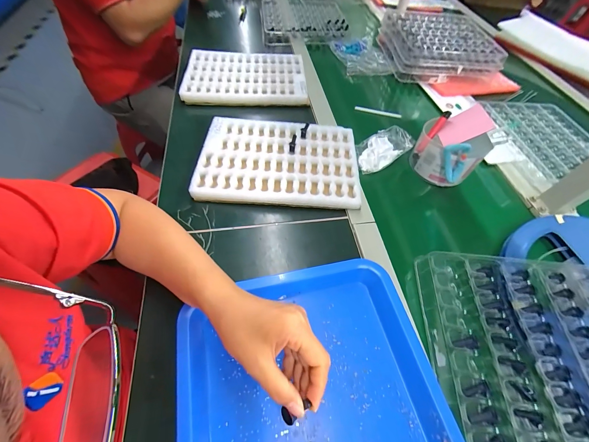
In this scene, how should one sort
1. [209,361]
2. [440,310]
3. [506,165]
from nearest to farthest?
[209,361], [440,310], [506,165]

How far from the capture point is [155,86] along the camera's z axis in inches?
34.98

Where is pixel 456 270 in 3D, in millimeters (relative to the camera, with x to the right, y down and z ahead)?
(228, 70, 371)

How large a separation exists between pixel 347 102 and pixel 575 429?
92.9cm

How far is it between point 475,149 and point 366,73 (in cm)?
38.5

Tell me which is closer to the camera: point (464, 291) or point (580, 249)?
point (464, 291)

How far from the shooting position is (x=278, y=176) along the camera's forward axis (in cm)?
44.2

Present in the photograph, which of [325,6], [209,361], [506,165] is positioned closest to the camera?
[209,361]

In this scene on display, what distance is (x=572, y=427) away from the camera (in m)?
0.275

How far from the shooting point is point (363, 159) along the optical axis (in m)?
0.497

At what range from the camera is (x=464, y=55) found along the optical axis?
0.638 meters

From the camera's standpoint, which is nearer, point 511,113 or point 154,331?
point 154,331

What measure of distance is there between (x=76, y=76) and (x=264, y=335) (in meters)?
0.992

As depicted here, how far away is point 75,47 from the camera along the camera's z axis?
80.3 cm

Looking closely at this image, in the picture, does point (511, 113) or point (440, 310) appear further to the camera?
point (511, 113)

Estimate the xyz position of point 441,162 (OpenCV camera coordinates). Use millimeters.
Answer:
(253, -101, 454)

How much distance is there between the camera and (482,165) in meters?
0.543

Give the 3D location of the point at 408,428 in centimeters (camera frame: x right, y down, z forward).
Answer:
(12.1, 21.9, 27.8)

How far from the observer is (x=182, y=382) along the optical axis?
283 mm

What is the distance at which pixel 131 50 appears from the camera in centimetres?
76.2

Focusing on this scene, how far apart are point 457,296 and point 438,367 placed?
0.325 ft

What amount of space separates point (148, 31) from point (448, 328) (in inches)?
36.70

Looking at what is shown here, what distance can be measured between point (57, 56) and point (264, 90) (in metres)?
0.589
